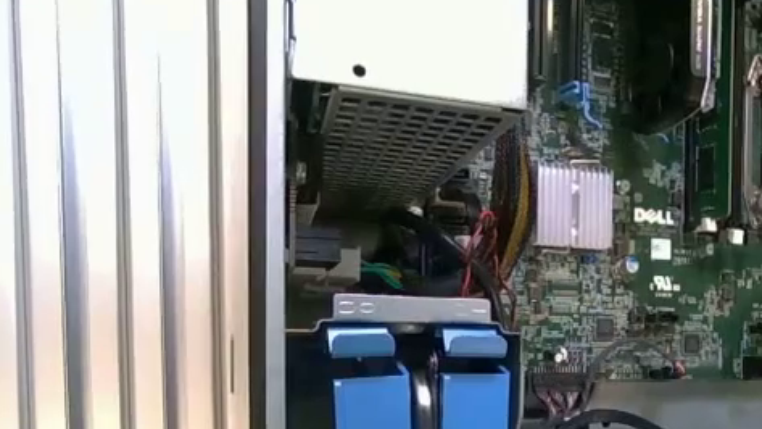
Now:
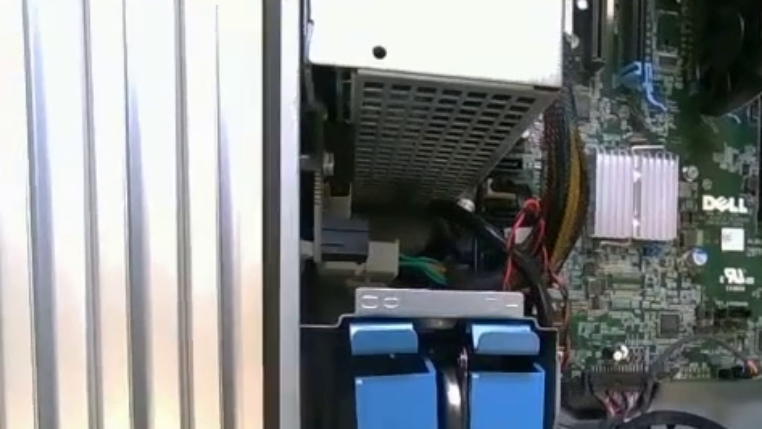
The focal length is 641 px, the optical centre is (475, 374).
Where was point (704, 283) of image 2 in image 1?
[636, 289]
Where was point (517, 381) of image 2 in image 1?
[485, 382]
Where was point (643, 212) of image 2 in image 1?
[581, 222]
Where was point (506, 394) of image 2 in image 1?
[474, 394]
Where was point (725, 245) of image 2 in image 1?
[654, 255]
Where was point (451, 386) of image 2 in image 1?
[421, 387]
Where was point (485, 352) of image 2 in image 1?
[456, 355]
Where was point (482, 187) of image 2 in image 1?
[431, 195]
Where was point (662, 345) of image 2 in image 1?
[598, 348]
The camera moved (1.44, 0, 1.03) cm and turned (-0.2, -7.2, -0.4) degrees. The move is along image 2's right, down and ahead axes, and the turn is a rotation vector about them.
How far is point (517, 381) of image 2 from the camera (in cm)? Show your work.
Same point in image 1: (485, 382)
Lens distortion: small
With the camera's turn undone = (485, 382) rotated by (0.2, 7.2, 0.4) degrees = (566, 380)
Disparity in x = 566 - 517 = 49 px
Pixels from centre = 566 - 475 = 91 px
Depth = (focal length × move right - pixels from centre × move ahead) / disparity = (641 × 1.44 - 91 × 1.03) / 49 = (923.04 - 93.73) / 49 = 829.31 / 49 = 16.9 cm
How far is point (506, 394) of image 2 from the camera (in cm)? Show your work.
Same point in image 1: (474, 394)
Lens distortion: small
With the camera's turn undone = (474, 394) rotated by (0.2, 7.2, 0.4) degrees = (555, 392)
Disparity in x = 555 - 506 = 49 px
Pixels from centre = 555 - 475 = 80 px
Depth = (focal length × move right - pixels from centre × move ahead) / disparity = (641 × 1.44 - 80 × 1.03) / 49 = (923.04 - 82.4) / 49 = 840.64 / 49 = 17.2 cm
